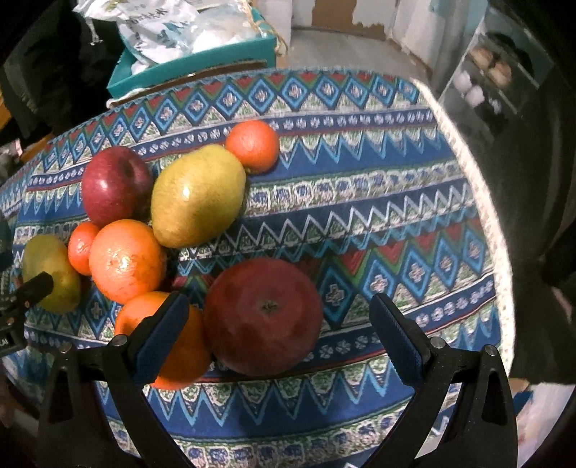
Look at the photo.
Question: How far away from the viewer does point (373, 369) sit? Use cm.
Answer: about 13.4 cm

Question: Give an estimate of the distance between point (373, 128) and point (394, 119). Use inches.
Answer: about 1.3 in

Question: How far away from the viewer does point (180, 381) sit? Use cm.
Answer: about 9.8 cm

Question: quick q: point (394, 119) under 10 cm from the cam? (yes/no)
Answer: no

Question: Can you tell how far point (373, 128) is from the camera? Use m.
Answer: about 0.202 m

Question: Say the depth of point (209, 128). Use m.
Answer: about 0.202 m

